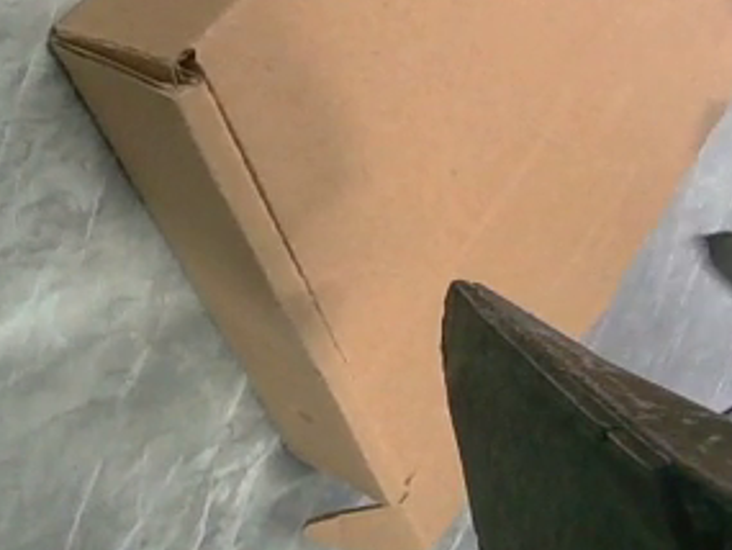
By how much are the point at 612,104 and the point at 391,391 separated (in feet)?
0.31

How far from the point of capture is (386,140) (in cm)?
18.3

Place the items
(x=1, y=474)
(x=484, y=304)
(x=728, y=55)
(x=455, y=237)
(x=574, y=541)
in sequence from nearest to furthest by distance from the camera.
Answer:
(x=574, y=541), (x=484, y=304), (x=1, y=474), (x=455, y=237), (x=728, y=55)

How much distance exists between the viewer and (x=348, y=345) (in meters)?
0.20

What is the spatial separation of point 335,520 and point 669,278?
0.849ft

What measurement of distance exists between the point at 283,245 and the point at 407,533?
0.333ft

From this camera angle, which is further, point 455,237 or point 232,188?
point 455,237

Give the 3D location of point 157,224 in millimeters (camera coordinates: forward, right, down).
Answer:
(184, -39, -9)

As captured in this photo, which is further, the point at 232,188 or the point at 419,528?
the point at 419,528

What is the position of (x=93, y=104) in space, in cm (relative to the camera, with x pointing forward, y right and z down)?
(15.9, -4.4, -2.8)

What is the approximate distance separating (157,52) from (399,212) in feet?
0.22

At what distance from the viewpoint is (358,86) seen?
6.74 inches

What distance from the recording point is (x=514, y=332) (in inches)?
4.90

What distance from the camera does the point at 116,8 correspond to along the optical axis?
14.8 centimetres

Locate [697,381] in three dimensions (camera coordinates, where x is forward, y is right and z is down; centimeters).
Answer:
(58.0, 17.4, 5.5)

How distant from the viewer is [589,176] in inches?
10.09

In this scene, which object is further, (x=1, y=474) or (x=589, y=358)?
(x=1, y=474)

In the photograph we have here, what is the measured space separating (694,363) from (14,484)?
447 millimetres

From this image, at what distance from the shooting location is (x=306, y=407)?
0.706 ft

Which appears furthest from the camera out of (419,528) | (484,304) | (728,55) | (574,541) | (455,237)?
(728,55)

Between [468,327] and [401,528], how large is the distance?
12.0cm

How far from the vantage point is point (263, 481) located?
0.25 m

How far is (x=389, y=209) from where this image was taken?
19.1 cm
